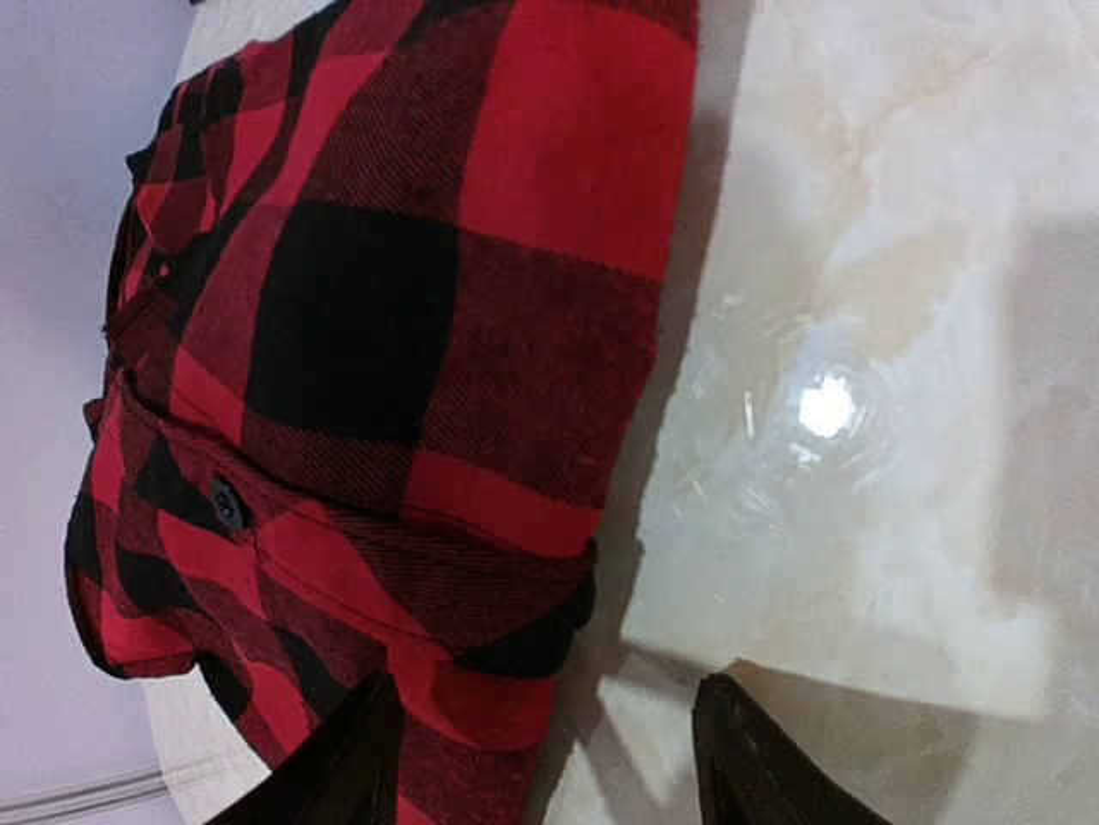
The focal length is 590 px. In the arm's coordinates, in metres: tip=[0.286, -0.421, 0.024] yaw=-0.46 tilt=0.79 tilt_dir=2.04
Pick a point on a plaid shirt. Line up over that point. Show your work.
Plaid shirt: pixel (395, 232)
Spot straight below the gripper: (611, 668)
Offset right in the picture ≈ -0.015 m
Offset up in the picture ≈ 0.081 m
Picture right, in the arm's axes = (cos(yaw), sin(yaw)) = (cos(-0.46), sin(-0.46)) = (0.896, -0.444)
Picture up, in the arm's axes = (-sin(yaw), cos(yaw)) = (0.444, 0.896)
Move = offset right × picture right + offset up × picture up = -0.015 × (0.896, -0.444) + 0.081 × (0.444, 0.896) = (0.023, 0.079) m
New position = tip + move = (0.286, -0.421) + (0.023, 0.079) = (0.309, -0.342) m
Distance to move = √(0.023² + 0.079²) = 0.082 m
Lined up before the move (within 0.02 m)? 0.082 ≥ 0.02, so no
